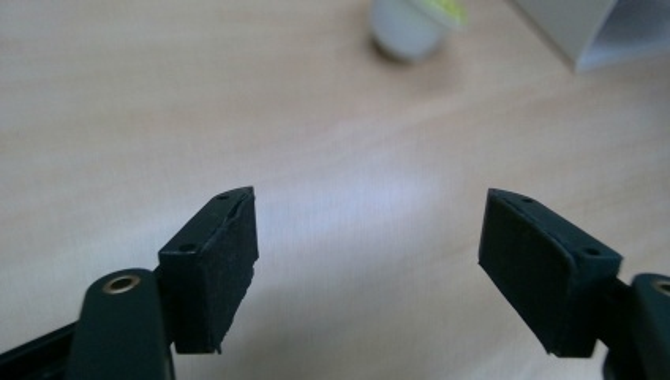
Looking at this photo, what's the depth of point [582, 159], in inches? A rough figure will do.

Roughly 7 in.

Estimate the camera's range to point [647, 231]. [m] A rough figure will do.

Roughly 0.15 m.

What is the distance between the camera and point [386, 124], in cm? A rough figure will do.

Roughly 17 cm.

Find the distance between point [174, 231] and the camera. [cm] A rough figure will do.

Roughly 13 cm.

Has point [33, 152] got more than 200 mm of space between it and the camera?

No.

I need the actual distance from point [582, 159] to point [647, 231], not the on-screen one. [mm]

Roughly 42 mm.

